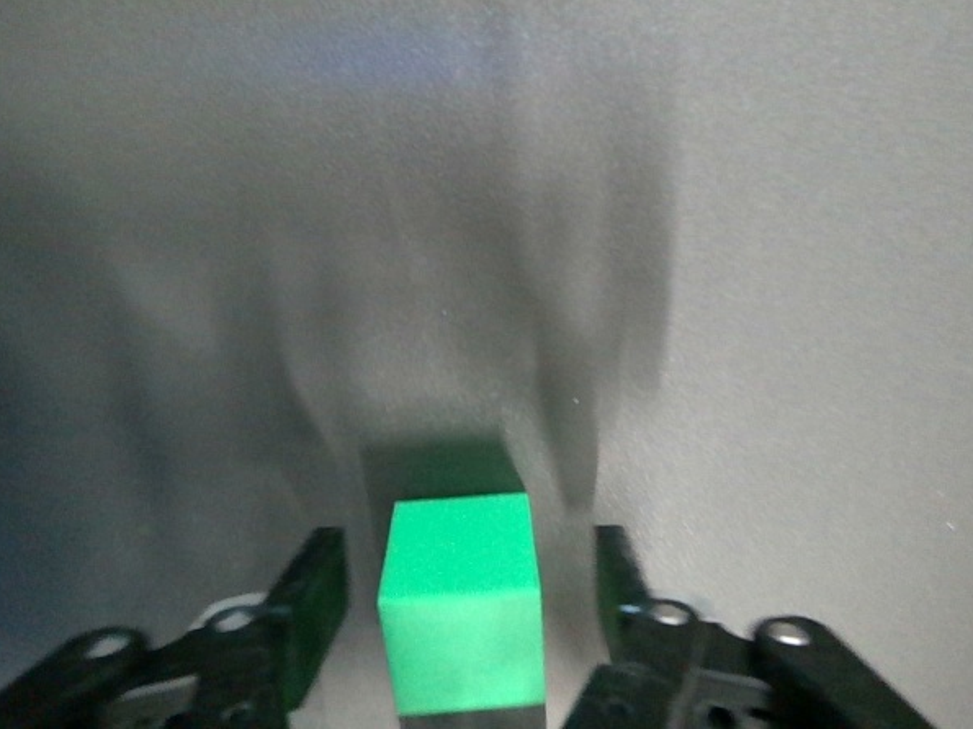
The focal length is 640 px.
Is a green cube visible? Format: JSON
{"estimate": true}

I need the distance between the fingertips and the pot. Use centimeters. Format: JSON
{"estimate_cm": null}

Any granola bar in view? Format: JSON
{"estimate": false}

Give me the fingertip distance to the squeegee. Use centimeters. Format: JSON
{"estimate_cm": null}

